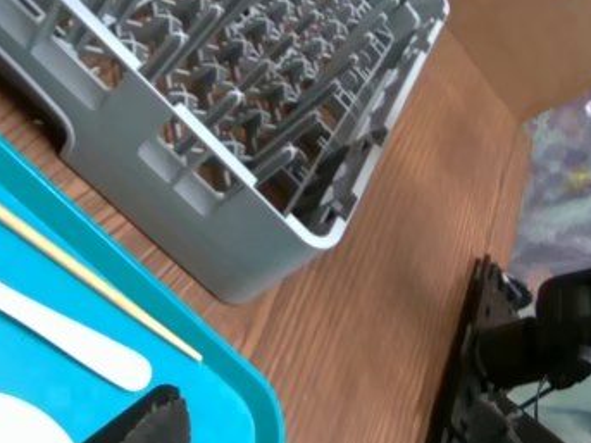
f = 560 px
### To avoid the fork handle at 90,345, does the gripper go right or left?
right

### do the fingertips overshoot the fork handle at 90,345 when the gripper goes 31 centimetres forward? (yes/no)
Yes

